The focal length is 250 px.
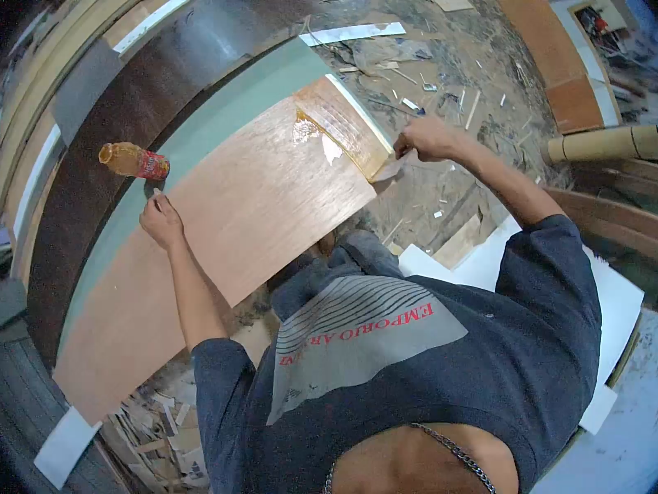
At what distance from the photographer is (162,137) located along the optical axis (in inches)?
18.36

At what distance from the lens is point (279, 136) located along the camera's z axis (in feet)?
1.60

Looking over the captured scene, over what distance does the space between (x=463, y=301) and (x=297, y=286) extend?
539 millimetres

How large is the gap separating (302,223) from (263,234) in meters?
0.08

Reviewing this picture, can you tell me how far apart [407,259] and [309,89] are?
1.00m

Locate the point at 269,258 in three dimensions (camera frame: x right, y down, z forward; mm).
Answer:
(-122, 23, 510)

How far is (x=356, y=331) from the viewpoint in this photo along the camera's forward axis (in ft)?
0.99

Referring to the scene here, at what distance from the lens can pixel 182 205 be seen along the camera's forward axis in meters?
0.50

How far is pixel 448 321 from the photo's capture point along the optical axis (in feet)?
0.78

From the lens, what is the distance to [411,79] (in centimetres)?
130.5

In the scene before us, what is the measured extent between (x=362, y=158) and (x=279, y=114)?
0.20m

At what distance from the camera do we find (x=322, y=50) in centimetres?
119.9

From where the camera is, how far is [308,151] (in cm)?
49.7

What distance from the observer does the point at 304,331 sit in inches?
14.22

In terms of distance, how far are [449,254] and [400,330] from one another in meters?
1.47

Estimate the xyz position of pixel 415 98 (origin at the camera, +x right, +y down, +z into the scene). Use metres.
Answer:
(0.530, -0.934, 1.322)

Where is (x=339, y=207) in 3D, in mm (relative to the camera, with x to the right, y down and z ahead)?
(20, -80, 515)
